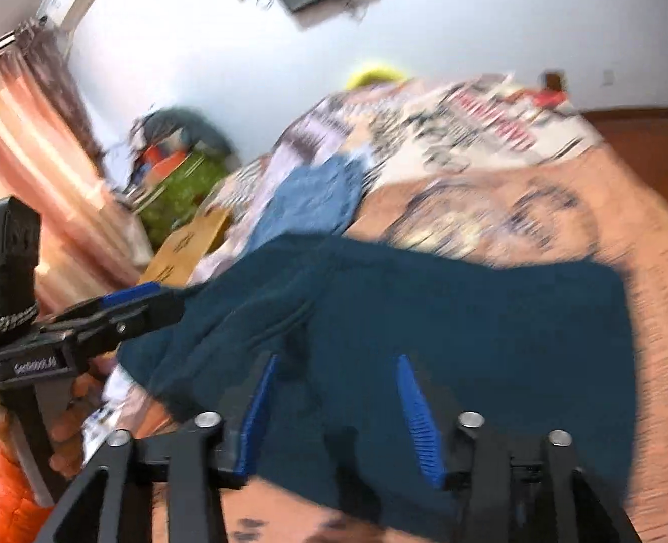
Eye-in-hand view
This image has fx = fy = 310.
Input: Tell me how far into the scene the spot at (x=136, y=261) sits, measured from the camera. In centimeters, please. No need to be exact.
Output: about 150 centimeters
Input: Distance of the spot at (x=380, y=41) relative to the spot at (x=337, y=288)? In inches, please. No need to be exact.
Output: about 53 inches
